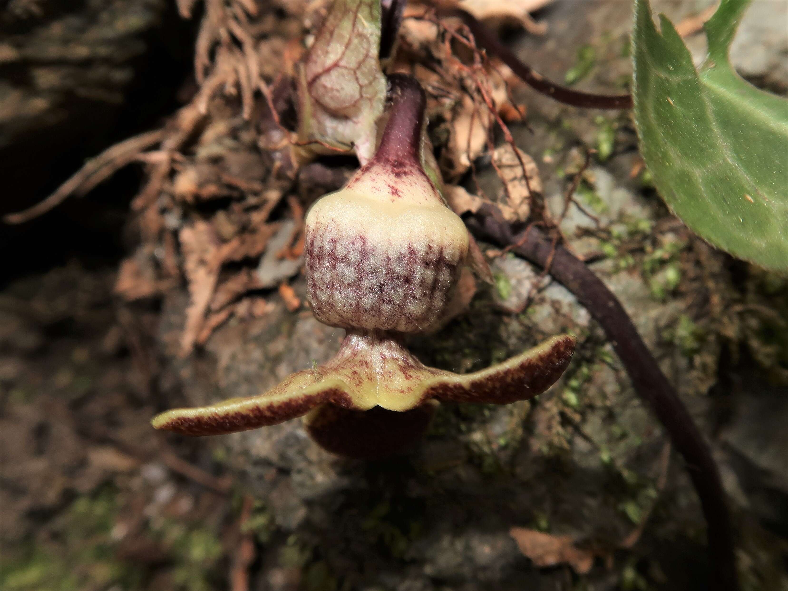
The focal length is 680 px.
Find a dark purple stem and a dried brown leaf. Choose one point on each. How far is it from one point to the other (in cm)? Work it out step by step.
Dark purple stem: pixel (536, 76), depth ~ 7.3 cm
Dried brown leaf: pixel (552, 549), depth ~ 7.4 cm
Difference across the image ~ 5.1 cm
Depth difference = 7.4 - 7.3 = 0.1 cm
Total distance = sqrt(difference across the image**2 + depth difference**2) = sqrt(5.1**2 + 0.1**2) = 5.1 cm
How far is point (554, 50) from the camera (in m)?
0.083
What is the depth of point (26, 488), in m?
0.101
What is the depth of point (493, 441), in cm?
7.0
